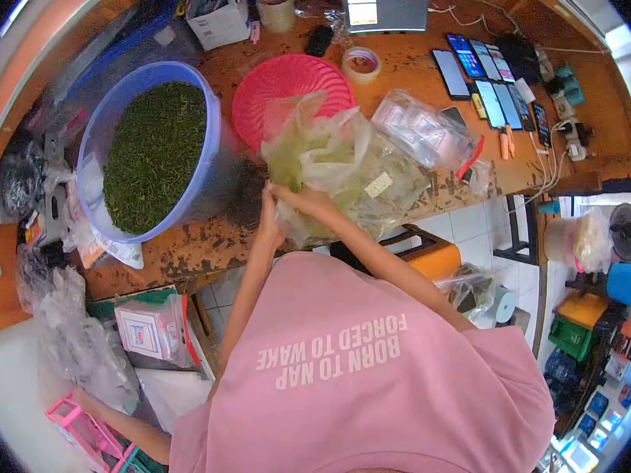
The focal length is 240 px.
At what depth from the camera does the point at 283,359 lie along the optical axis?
7.74 inches

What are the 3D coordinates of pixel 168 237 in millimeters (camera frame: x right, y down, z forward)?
(-360, 2, 517)

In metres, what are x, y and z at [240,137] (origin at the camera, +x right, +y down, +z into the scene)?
(-0.170, -0.223, 0.501)

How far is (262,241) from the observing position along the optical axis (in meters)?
0.393

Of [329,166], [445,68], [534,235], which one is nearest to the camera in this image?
[329,166]

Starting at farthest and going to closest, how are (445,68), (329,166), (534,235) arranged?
(534,235) → (445,68) → (329,166)

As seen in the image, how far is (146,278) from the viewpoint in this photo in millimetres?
521

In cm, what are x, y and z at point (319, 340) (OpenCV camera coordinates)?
(0.4, 9.5, 20.8)

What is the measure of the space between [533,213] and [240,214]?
1401mm

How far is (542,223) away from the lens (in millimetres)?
891

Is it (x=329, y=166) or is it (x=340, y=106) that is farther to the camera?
(x=340, y=106)

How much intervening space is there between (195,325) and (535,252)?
1.638m

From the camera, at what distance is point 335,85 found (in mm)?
497

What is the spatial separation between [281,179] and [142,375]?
72.4cm

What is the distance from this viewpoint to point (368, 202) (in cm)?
52.2

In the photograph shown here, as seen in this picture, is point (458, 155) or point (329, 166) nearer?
point (329, 166)

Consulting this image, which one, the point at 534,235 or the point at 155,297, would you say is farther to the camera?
the point at 534,235

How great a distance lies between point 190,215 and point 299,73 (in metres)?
0.427

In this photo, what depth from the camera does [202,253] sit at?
52.8cm

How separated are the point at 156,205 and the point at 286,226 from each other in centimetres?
21.5

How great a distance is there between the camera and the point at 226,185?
20.13 inches

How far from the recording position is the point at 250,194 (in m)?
0.521

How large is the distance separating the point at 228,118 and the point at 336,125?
0.252 meters
